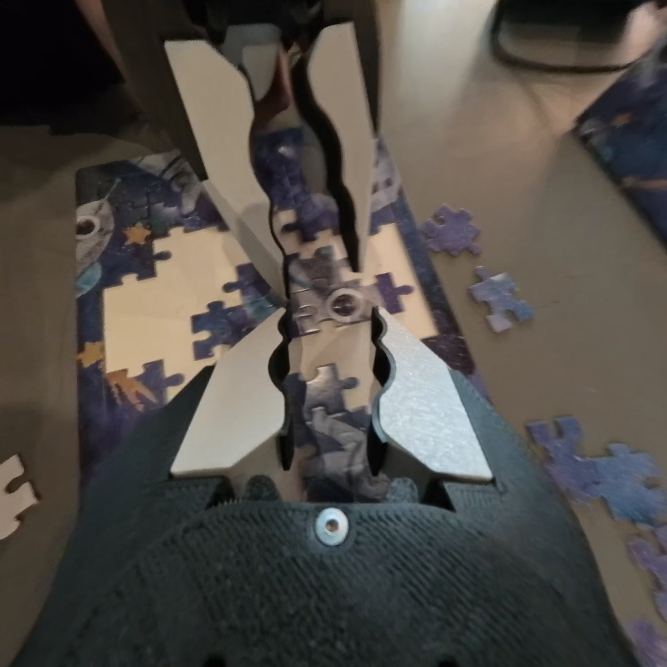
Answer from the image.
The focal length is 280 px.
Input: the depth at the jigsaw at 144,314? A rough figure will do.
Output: 17 cm
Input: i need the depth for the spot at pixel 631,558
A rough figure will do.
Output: 13 cm
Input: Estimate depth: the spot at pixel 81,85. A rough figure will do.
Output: 21 cm
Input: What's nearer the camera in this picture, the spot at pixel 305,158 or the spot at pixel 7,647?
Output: The spot at pixel 7,647
